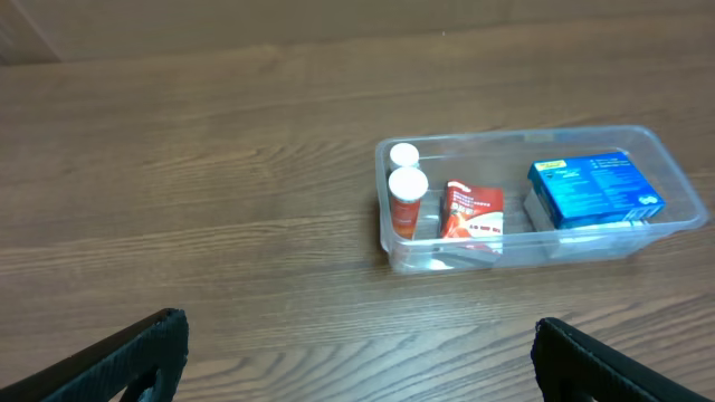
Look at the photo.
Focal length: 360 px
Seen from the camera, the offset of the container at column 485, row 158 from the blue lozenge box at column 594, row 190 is 11.0 cm to the left, 4.0 cm up and 3.5 cm forward.
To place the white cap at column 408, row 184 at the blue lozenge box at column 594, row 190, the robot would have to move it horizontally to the right in the image.
